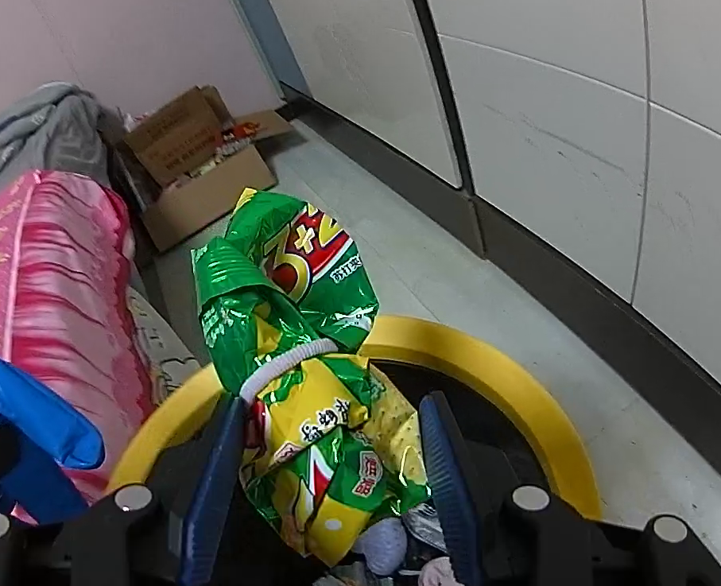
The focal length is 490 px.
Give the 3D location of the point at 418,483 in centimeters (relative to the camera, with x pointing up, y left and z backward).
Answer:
(-5.0, -1.6, -12.2)

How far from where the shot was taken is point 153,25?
137.5 centimetres

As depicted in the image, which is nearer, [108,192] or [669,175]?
[669,175]

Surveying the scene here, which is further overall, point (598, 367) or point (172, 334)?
point (598, 367)

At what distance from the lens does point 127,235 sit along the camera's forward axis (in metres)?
0.74

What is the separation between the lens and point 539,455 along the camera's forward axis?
0.22m

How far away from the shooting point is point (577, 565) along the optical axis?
0.195ft

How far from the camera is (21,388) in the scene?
0.14m

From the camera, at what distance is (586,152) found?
20.70 inches

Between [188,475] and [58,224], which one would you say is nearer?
[188,475]

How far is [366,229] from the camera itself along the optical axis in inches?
48.31

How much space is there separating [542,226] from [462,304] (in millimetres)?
289

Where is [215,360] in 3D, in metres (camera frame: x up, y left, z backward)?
(-0.018, 0.038, -0.124)

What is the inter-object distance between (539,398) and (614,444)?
1.942 ft

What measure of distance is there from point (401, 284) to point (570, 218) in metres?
0.48

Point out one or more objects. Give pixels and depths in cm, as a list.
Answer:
- bin (499,357): 24.4 cm

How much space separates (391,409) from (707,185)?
0.43m

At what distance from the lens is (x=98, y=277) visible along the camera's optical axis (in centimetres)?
58.3
